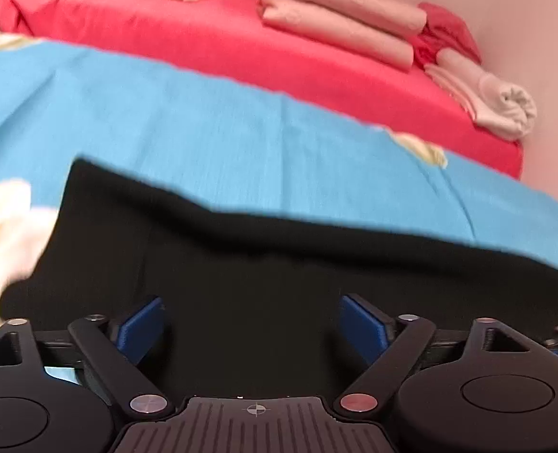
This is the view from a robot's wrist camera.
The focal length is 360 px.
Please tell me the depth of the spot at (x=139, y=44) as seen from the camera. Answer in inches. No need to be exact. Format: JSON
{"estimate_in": 28}

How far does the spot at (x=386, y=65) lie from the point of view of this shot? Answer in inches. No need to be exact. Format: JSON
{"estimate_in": 37}

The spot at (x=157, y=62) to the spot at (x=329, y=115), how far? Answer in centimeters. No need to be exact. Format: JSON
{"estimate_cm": 23}

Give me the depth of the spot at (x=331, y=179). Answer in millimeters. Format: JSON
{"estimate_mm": 346}

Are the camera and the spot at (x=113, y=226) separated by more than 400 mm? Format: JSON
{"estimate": false}

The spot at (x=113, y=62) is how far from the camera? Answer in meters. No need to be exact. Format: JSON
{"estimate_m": 0.36}

